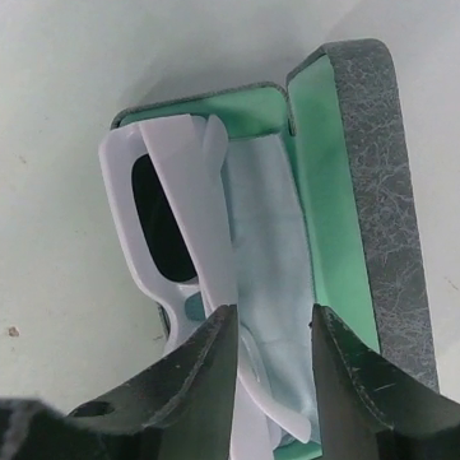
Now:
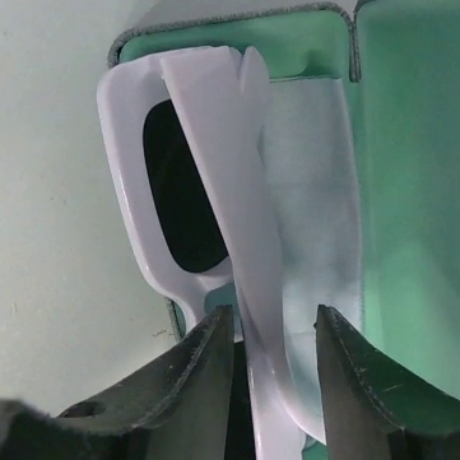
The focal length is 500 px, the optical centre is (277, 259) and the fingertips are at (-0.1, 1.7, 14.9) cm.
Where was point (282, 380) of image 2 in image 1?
[249, 380]
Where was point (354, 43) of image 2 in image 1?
[290, 108]
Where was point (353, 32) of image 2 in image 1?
[288, 100]
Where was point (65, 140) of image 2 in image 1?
[84, 189]
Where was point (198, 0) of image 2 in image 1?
[177, 86]
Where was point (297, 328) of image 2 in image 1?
[268, 332]
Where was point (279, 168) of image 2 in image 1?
[243, 205]
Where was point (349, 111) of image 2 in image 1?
[289, 159]
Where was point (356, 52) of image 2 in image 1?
[291, 115]
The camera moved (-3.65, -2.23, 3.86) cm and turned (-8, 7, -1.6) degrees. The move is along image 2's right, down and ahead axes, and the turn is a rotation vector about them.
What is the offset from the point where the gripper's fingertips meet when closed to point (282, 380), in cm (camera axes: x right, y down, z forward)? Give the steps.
In image 1: (249, 380)
Lens distortion: small
Corrected for the turn = (249, 380) rotated by (8, -7, 1.6) degrees = (186, 308)
Shift in x = 186 - 282 = -96 px
Pixels from centre = 186 - 277 = -91 px
Depth = (focal length * move right - pixels from centre * move ahead) / shift = (500 * (-3.65) - (-91) * 3.86) / (-96) = (-1825 - (-351.26)) / (-96) = -1473.74 / (-96) = 15.4 cm
Right of the camera = (x - centre x) * depth / focal length = (282 - 277) * 15.4 / 500 = 0.2 cm
Down from the camera = (y - centre y) * depth / focal length = (380 - 259) * 15.4 / 500 = 3.7 cm
From the fingertips = (right, down, depth) - fingertips = (0.2, 3.7, 15.4) - (-0.1, 1.7, 14.9) = (0.3, 2.0, 0.5) cm
Is that point where the fingertips would close? maybe
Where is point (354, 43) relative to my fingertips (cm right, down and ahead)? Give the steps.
In image 1: (290, 108)
Lens distortion: small
Corrected for the turn = (290, 108) rotated by (8, -7, 1.6) degrees = (233, 27)
Shift in x = 233 - 354 = -121 px
Pixels from centre = 233 - 277 = -44 px
Depth = (focal length * move right - pixels from centre * move ahead) / shift = (500 * (-3.65) - (-44) * 3.86) / (-121) = (-1825 - (-169.84)) / (-121) = -1655.16 / (-121) = 13.7 cm
Right of the camera = (x - centre x) * depth / focal length = (354 - 277) * 13.7 / 500 = 2.1 cm
Down from the camera = (y - centre y) * depth / focal length = (43 - 259) * 13.7 / 500 = -5.9 cm
From the fingertips = (right, down, depth) - fingertips = (2.1, -5.9, 13.7) - (-0.1, 1.7, 14.9) = (2.2, -7.6, -1.2) cm
Is that point where the fingertips would close? no
